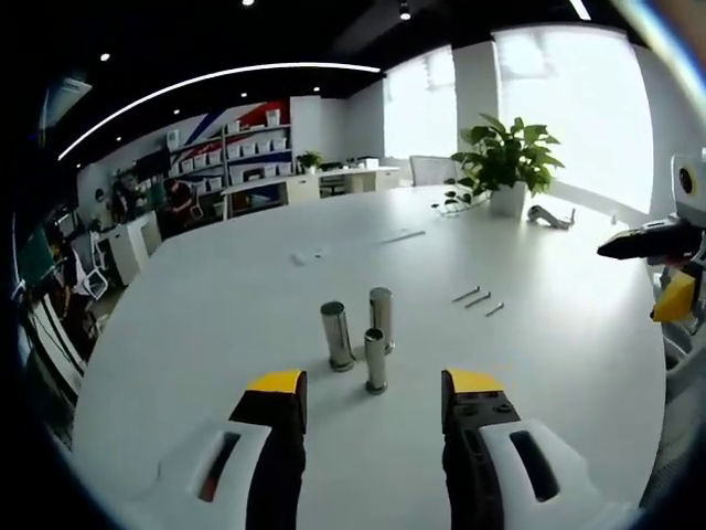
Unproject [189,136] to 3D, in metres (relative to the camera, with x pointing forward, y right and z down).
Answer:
(3.343, -3.947, -2.944)

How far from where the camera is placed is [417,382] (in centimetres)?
18.2

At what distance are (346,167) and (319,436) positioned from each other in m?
3.804

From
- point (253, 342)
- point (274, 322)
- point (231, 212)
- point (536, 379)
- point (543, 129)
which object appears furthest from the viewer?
point (231, 212)

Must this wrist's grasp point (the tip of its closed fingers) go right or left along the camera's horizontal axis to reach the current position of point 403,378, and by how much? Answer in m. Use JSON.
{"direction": "right", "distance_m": 0.027}

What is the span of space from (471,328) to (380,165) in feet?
15.146

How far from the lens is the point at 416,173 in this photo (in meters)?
1.557

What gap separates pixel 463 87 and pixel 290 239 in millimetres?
3017

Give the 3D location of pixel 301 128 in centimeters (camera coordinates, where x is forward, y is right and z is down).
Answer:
(442.0, -151.0, -319.1)

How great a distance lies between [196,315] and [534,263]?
0.583 meters

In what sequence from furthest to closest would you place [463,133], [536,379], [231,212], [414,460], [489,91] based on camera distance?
[231,212]
[489,91]
[463,133]
[536,379]
[414,460]

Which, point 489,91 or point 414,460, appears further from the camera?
point 489,91

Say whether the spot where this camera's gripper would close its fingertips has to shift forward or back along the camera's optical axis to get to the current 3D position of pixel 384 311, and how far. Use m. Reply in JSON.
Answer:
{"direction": "forward", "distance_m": 0.079}

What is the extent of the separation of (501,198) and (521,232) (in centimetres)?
21.7

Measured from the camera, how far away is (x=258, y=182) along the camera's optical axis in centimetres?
290.5

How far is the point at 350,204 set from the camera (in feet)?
2.718

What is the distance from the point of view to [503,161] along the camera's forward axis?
1.957 ft

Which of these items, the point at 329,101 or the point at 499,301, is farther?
the point at 329,101

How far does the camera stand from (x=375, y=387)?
6.93 inches

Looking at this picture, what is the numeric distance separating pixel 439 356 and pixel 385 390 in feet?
0.211

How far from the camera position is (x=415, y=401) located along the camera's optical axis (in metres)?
0.165

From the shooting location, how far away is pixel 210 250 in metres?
0.500

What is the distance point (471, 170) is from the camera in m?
0.649

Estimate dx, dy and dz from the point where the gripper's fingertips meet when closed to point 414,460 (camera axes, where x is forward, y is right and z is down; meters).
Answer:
(0.003, 0.028, 0.072)

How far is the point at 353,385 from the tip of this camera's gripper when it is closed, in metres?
0.080

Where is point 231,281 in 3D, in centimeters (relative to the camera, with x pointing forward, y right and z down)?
(35.2, -23.6, 1.8)

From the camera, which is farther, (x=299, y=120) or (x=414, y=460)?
(x=299, y=120)
